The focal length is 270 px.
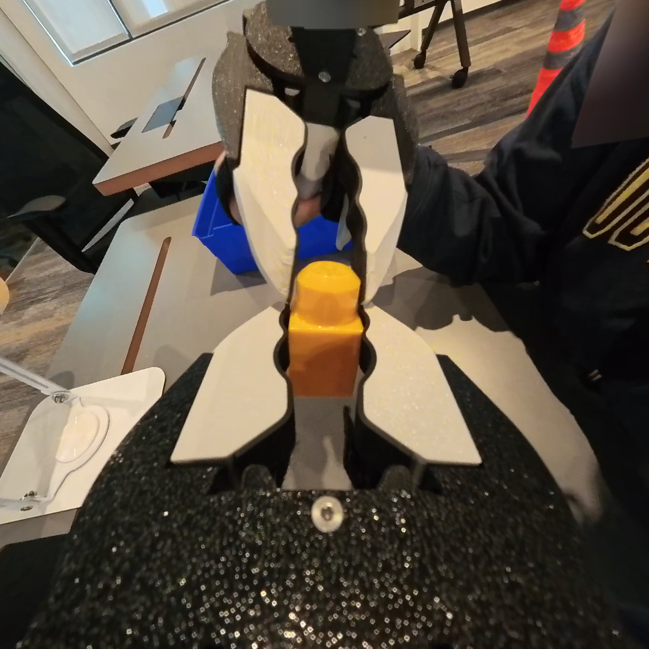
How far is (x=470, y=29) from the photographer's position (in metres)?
2.802

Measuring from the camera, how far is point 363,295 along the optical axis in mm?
118

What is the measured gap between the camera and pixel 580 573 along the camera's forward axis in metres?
0.046

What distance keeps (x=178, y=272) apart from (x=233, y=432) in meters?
0.552

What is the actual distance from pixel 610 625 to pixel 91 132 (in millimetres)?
4810

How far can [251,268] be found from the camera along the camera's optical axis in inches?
18.77

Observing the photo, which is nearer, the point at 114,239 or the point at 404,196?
the point at 404,196

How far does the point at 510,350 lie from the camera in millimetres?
305

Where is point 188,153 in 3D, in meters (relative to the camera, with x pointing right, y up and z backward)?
(-0.313, 0.393, -0.626)

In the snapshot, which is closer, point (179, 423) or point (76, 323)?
point (179, 423)

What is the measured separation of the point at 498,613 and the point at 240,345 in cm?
8.7

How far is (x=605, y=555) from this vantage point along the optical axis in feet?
0.672

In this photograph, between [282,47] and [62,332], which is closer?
[282,47]

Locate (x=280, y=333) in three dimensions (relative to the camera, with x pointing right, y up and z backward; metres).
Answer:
(-0.017, -0.003, -0.103)

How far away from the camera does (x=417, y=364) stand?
3.53 inches

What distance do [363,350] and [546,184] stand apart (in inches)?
10.54

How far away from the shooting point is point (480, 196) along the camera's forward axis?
270 millimetres
